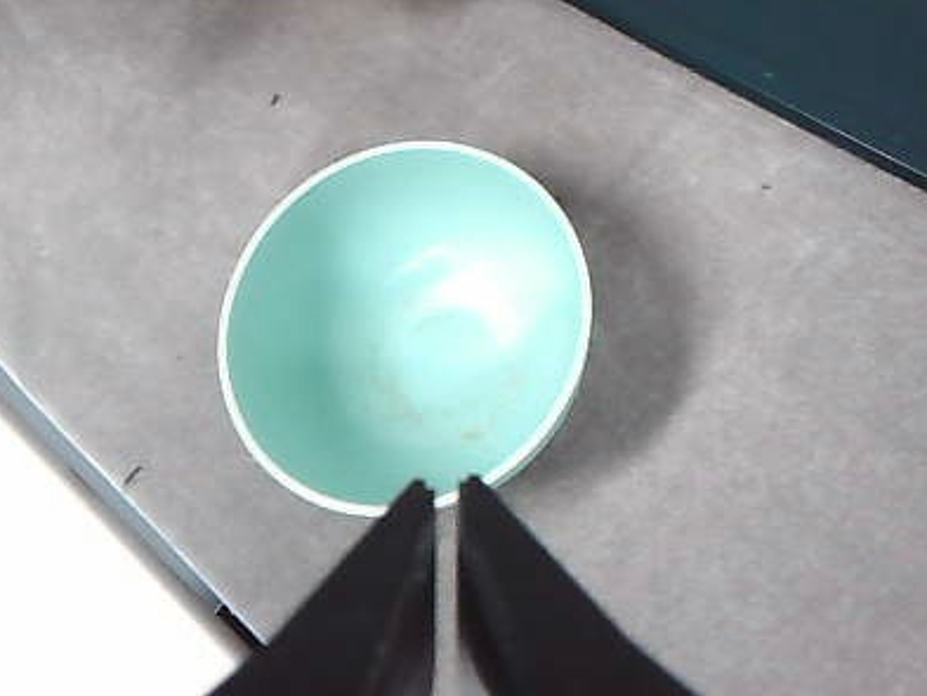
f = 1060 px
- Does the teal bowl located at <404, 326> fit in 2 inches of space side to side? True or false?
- false
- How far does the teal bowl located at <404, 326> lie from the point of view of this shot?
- 38 centimetres
